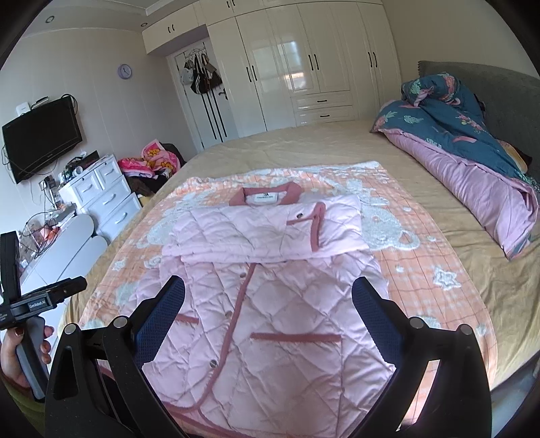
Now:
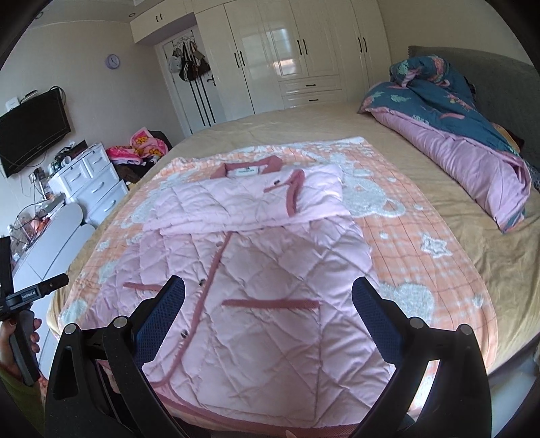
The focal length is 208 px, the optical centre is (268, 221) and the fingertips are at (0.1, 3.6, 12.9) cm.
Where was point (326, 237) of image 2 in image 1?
[347, 273]
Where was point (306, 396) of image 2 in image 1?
[329, 418]
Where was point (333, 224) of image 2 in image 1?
[354, 259]
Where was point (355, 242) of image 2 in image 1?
[374, 278]
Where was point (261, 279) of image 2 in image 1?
[287, 314]
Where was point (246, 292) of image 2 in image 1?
[273, 326]
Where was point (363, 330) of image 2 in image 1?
[380, 361]
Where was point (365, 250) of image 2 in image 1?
[382, 286]
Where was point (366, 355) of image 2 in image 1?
[381, 382]
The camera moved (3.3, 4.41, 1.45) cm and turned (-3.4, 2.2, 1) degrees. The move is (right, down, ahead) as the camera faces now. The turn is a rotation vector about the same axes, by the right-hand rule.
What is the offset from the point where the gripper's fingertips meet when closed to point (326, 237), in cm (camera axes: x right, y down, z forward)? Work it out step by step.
In image 1: (347, 273)
Lens distortion: too large to triangulate
Depth ≈ 34.9 cm
Right of the camera ≈ 10.0 cm
Down from the camera ≈ 2.8 cm
From the fingertips = (right, down, depth) - fingertips = (10.0, 2.8, 34.9) - (0.1, 3.6, 12.9) = (9.9, -0.8, 22.0) cm
Between the fingers? no
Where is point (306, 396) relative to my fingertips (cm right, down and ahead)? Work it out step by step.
In image 1: (329, 418)
Lens distortion: too large to triangulate
Depth ≈ 16.4 cm
Right of the camera ≈ 4.1 cm
Down from the camera ≈ 19.4 cm
From the fingertips = (right, down, depth) - fingertips = (4.1, 19.4, 16.4) - (0.1, 3.6, 12.9) = (4.0, 15.8, 3.5) cm
Between the fingers? no
